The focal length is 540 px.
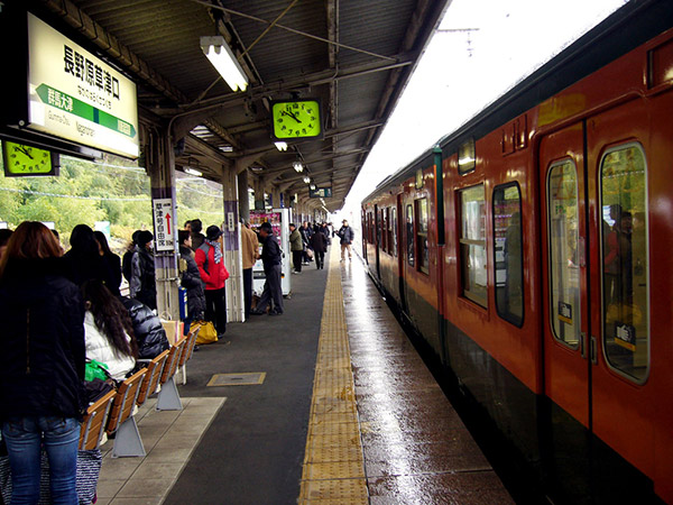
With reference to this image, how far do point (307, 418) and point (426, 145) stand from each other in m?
3.15

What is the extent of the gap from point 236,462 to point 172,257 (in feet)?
12.1

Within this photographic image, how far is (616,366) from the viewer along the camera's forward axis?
2.01m

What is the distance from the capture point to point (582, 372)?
224 centimetres

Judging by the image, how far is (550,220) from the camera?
2.59m

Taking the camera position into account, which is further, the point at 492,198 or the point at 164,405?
the point at 164,405

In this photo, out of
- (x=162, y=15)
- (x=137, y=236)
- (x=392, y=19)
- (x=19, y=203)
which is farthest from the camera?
(x=19, y=203)

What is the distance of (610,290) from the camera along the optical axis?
2.04 m

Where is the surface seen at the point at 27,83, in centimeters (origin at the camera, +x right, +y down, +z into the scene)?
(-193, -106, 338)

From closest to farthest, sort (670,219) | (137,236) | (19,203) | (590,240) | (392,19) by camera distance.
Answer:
(670,219) → (590,240) → (392,19) → (137,236) → (19,203)

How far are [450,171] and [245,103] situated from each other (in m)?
3.72

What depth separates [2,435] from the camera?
2512 millimetres

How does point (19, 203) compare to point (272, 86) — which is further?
point (19, 203)

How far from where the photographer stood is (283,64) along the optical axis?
6.73 meters

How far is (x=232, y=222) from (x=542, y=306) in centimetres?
747

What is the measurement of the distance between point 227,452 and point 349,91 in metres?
6.31

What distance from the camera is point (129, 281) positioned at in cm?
748

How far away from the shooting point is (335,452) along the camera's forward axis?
384cm

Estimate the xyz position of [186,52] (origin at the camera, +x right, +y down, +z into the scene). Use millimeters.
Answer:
(-1552, -2075, 5598)

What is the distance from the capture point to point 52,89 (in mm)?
3643

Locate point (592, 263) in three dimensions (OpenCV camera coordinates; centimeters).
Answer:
(101, 4, 212)

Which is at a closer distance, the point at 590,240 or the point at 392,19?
the point at 590,240

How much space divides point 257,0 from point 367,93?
14.5 feet
